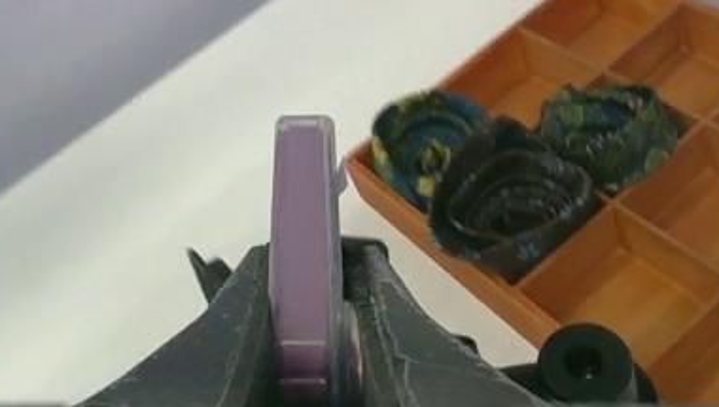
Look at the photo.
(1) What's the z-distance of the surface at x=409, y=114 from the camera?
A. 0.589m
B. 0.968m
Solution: A
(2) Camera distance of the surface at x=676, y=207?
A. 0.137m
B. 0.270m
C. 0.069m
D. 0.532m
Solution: D
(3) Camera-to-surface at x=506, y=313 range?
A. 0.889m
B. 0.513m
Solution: B
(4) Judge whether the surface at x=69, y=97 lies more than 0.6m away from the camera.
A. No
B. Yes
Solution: B
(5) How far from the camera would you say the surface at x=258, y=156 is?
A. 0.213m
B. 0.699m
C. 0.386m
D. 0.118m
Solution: B
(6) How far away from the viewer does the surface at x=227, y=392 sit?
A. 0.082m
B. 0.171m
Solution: A
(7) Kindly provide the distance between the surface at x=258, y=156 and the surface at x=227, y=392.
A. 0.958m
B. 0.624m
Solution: B
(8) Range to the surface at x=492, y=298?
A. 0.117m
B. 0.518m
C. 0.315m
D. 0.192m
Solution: B
